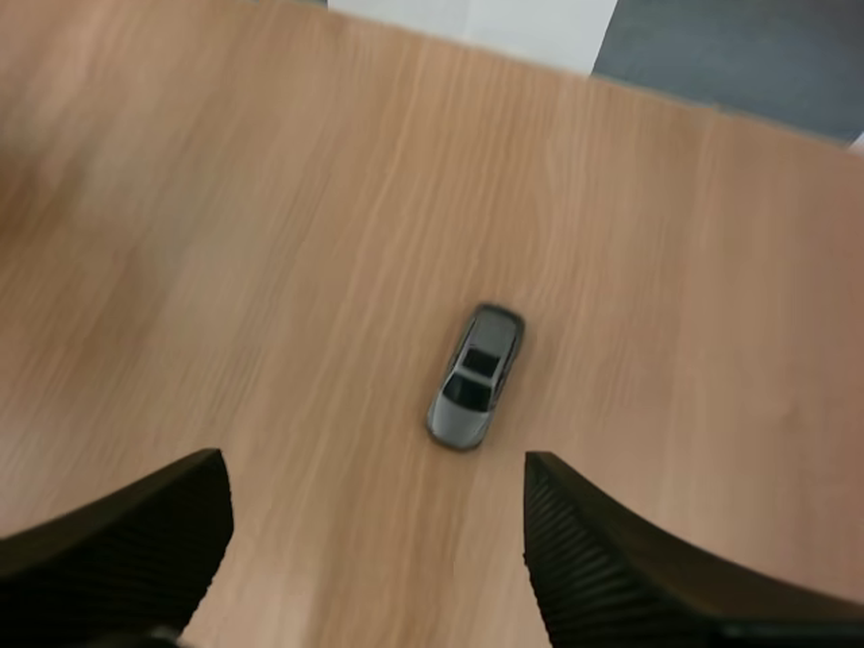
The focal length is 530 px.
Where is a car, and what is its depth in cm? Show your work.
Location: (481, 361)
Endpoints: (447, 446), (502, 308)
Apparent span = sqrt((502 - 447)**2 + (446 - 308)**2) = 149 px
Actual span ~ 6.5 cm
Depth = focal length * actual span / apparent span = 530 * 6.5 / 149 = 23.1 cm
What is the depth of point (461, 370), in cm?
21.9
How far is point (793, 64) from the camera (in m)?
0.272
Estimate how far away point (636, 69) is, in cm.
29.3
